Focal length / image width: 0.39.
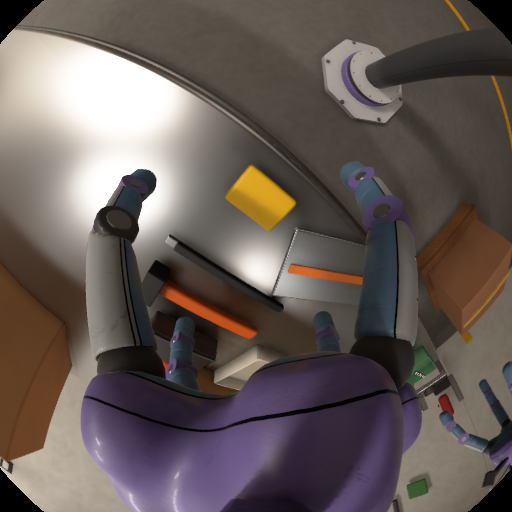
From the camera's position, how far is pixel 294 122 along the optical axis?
2.831 ft

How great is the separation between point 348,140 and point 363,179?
1.101 m

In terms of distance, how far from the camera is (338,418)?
0.066ft

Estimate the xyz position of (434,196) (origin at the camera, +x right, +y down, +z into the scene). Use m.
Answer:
(1.376, -0.459, 1.062)

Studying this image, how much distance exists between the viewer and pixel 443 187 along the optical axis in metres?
1.017

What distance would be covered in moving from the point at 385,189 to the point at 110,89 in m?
0.311

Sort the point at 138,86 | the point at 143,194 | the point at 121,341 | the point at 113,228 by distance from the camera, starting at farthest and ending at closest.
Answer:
the point at 138,86
the point at 143,194
the point at 113,228
the point at 121,341

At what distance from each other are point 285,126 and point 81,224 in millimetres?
988

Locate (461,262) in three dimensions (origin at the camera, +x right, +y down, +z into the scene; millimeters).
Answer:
(1634, 52, 991)

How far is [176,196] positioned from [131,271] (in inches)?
7.57

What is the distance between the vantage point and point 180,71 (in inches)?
26.36

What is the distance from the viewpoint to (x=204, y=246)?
26.9 cm

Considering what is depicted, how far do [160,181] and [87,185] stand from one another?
5.00 inches

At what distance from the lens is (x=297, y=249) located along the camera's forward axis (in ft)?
0.880

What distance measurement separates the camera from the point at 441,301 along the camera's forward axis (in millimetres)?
1341

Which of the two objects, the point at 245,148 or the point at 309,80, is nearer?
the point at 245,148

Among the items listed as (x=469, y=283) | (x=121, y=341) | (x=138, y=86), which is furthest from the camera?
(x=469, y=283)

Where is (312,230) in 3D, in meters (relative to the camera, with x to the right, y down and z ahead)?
(0.076, -0.035, 0.263)

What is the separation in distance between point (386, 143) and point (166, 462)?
4.571 ft

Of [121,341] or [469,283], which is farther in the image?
[469,283]

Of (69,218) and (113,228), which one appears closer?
(113,228)

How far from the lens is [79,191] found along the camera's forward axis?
207 mm

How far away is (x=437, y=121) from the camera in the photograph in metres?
0.754
